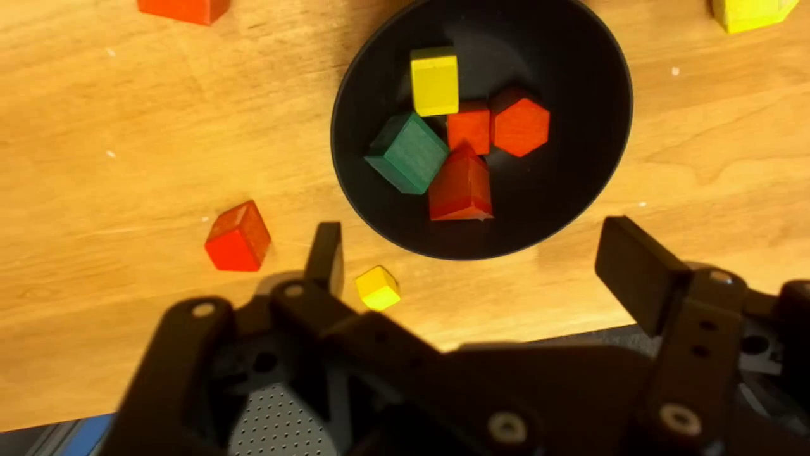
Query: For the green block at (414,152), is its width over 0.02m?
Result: yes
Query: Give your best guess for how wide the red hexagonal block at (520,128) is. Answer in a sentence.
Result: The real-world width of the red hexagonal block at (520,128) is close to 0.037m.
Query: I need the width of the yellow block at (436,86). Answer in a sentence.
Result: To grasp the yellow block at (436,86), the gripper must open about 0.028m.
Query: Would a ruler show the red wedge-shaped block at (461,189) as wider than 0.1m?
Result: no
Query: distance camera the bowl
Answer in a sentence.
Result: The distance between the lens and the bowl is 0.305m.
